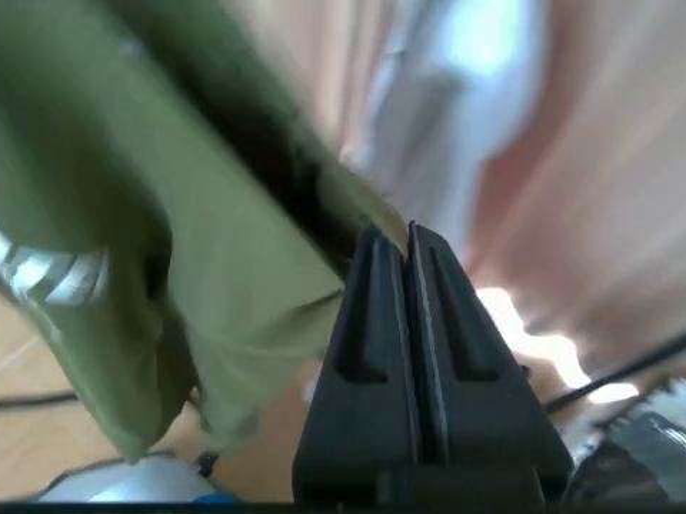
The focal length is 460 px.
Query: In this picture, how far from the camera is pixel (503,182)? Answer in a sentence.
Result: Pixel (503,182) lies at roughly 782 millimetres from the camera.
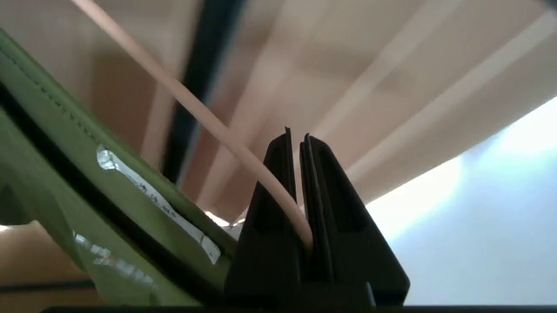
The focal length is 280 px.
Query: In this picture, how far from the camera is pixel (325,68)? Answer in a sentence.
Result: Pixel (325,68) lies at roughly 479 millimetres from the camera.
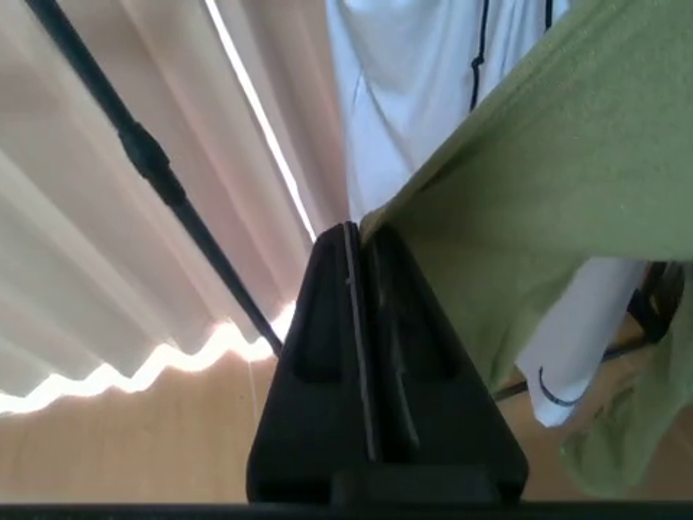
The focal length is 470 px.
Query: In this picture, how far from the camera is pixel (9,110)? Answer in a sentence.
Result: Pixel (9,110) lies at roughly 631 millimetres from the camera.
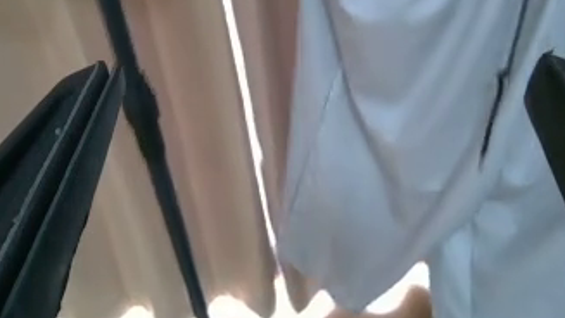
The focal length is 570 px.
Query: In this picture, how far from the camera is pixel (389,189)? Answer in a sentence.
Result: Pixel (389,189) lies at roughly 576 millimetres from the camera.
